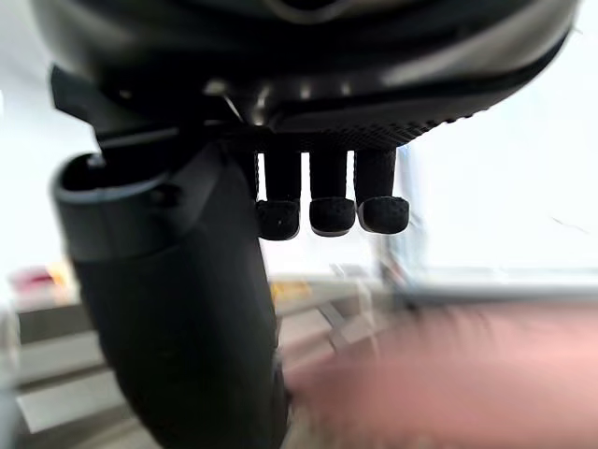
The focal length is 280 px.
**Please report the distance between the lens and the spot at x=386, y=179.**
0.126 meters

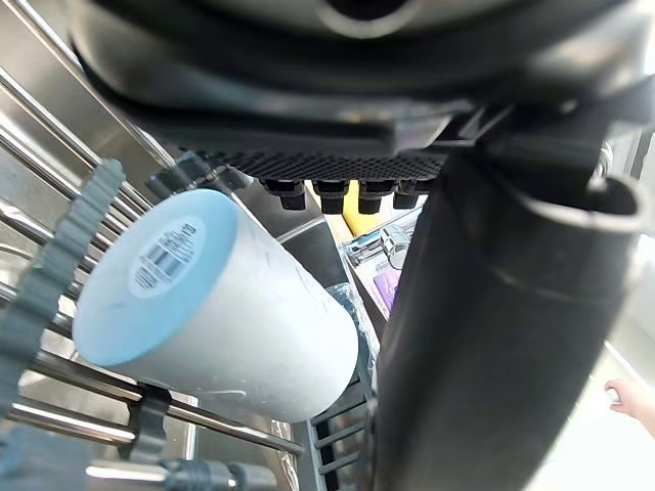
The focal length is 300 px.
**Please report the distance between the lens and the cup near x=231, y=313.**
0.106 meters

